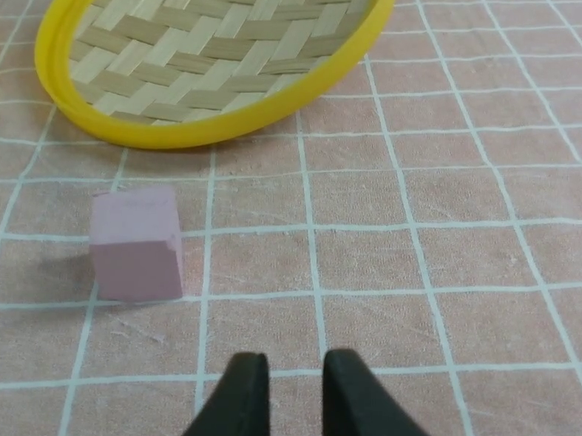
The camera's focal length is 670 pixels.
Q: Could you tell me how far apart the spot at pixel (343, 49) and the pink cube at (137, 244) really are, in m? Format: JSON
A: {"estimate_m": 0.155}
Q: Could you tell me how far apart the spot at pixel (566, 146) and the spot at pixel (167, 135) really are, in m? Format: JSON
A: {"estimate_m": 0.211}
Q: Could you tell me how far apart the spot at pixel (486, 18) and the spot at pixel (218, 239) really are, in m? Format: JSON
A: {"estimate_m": 0.284}
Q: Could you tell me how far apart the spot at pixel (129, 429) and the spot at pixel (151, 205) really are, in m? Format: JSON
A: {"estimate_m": 0.091}
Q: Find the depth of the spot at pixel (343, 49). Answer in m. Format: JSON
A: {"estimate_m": 0.346}
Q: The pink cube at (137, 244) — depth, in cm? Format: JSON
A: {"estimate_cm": 26.3}
